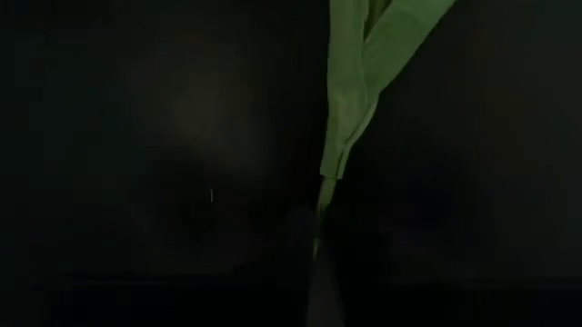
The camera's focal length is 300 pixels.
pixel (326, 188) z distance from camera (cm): 8.5
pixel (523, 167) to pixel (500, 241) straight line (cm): 2.1
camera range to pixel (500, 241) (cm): 8.2
